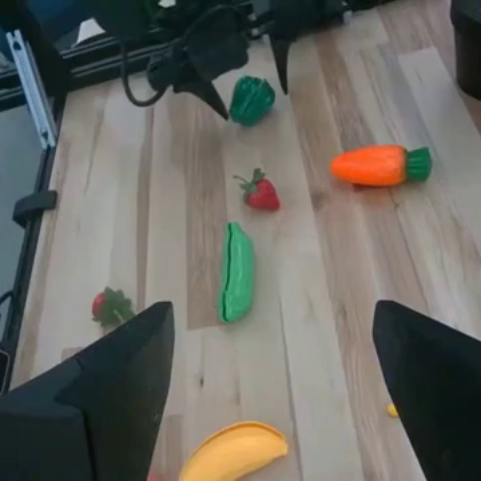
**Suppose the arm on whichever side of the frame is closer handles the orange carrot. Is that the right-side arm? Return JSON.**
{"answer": "yes"}

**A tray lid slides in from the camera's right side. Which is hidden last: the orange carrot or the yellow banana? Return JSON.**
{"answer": "the yellow banana"}

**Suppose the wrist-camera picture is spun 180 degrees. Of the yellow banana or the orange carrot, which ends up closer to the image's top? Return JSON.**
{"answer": "the yellow banana"}

